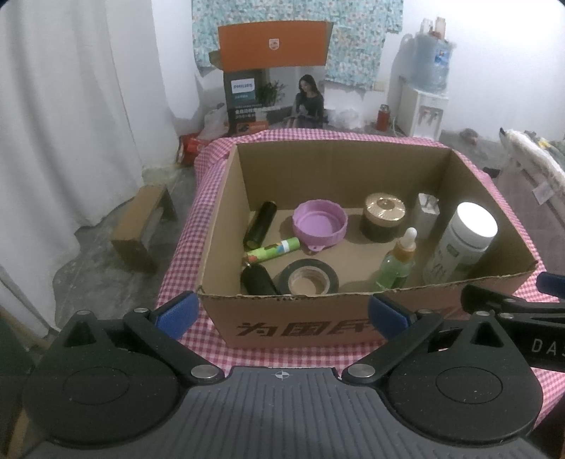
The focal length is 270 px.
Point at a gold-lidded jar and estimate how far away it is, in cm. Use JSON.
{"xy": [383, 211], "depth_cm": 31.4}
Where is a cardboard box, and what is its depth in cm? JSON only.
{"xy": [263, 59], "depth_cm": 88.1}
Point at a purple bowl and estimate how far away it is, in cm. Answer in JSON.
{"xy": [318, 220], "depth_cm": 35.2}
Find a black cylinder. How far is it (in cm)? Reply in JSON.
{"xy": [254, 238], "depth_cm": 32.3}
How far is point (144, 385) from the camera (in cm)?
5.0
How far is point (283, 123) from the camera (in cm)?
110.6
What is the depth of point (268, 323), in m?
0.193
